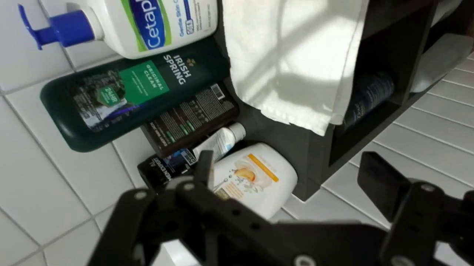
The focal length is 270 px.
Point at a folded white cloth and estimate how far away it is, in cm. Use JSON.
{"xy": [289, 59], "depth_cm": 28.4}
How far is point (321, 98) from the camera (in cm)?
27.8
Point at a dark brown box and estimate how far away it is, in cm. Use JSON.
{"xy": [192, 120], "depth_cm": 39.0}
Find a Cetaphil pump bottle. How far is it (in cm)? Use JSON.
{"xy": [166, 22], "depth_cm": 31.2}
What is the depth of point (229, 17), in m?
0.32
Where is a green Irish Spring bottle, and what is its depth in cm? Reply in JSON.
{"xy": [129, 95], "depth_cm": 31.6}
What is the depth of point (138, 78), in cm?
32.6
